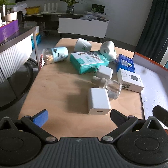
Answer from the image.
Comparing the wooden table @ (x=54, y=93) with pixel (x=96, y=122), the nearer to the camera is pixel (x=96, y=122).
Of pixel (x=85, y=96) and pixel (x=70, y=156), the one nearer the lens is pixel (x=70, y=156).
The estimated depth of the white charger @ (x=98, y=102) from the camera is 17 centimetres.
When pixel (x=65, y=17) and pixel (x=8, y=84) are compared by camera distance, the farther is pixel (x=65, y=17).
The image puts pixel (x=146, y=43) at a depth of 114 centimetres.
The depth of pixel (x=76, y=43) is 31 centimetres.
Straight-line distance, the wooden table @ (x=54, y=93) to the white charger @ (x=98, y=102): 10 centimetres.
